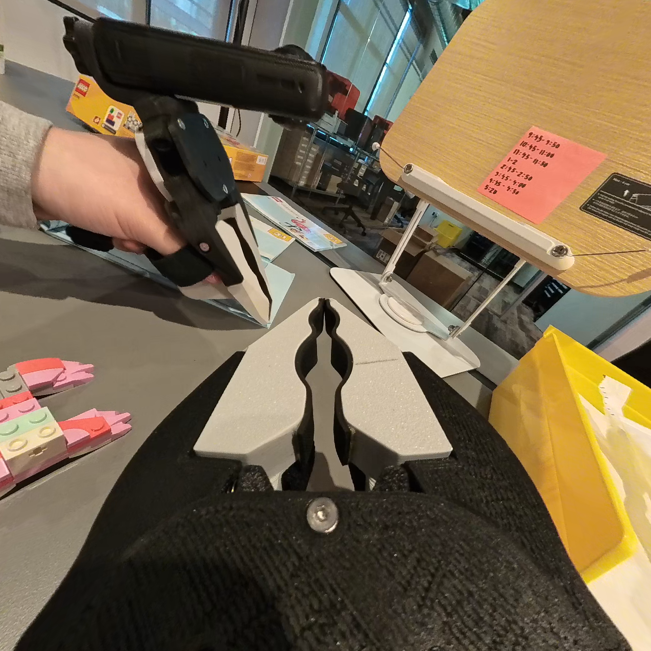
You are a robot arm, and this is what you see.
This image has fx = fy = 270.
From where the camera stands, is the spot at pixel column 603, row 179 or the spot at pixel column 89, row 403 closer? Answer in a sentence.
Between the spot at pixel column 89, row 403 and the spot at pixel column 603, row 179, the nearer to the camera turns out to be the spot at pixel column 89, row 403.
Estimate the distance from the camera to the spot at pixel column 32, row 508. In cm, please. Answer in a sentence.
The range from the camera to the spot at pixel column 32, row 508 is 10.9 cm.
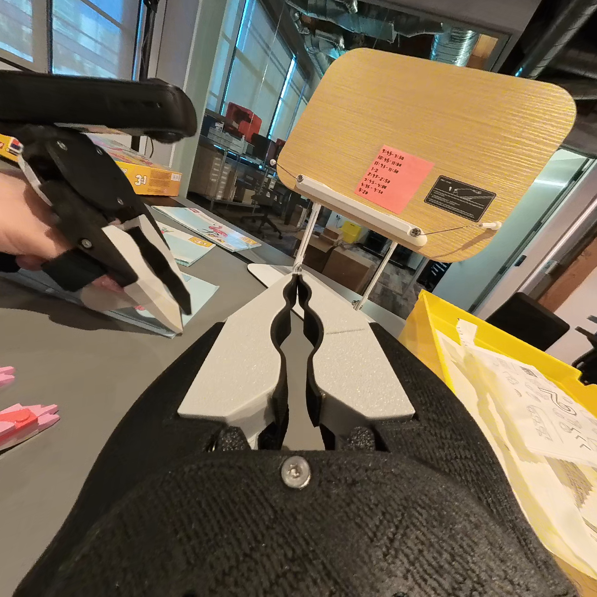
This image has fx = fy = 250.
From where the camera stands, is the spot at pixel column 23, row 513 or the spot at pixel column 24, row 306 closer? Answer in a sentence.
Between the spot at pixel column 24, row 306 and the spot at pixel column 23, row 513, the nearer to the camera turns out to be the spot at pixel column 23, row 513.
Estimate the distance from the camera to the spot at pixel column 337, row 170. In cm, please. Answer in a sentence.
The range from the camera to the spot at pixel column 337, row 170 is 38.3 cm.
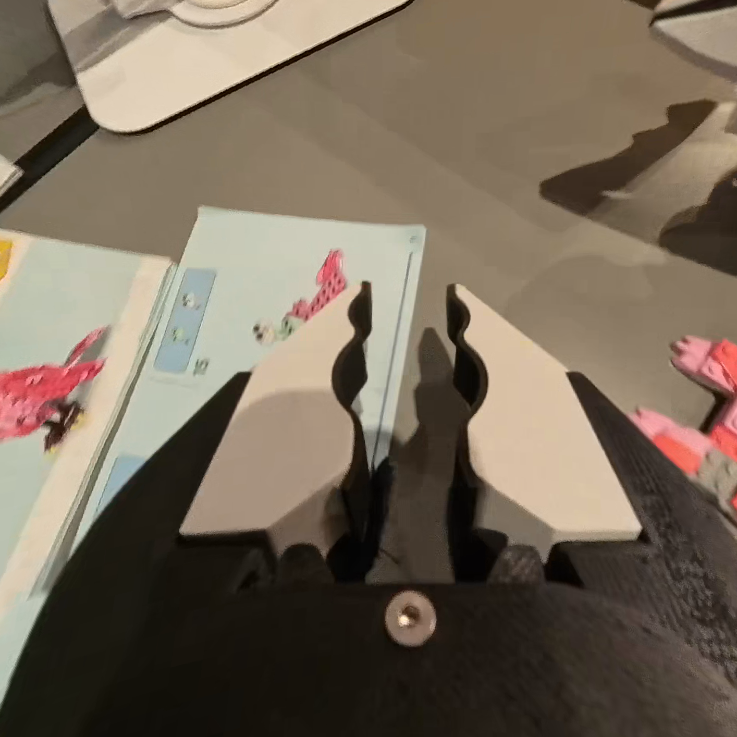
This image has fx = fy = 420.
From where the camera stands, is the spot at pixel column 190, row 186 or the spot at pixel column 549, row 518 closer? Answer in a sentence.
Between the spot at pixel column 549, row 518 and the spot at pixel column 190, row 186, the nearer to the camera turns out to be the spot at pixel column 549, row 518.
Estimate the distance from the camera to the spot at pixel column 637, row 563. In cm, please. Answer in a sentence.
The range from the camera to the spot at pixel column 637, row 563 is 5.8 cm.
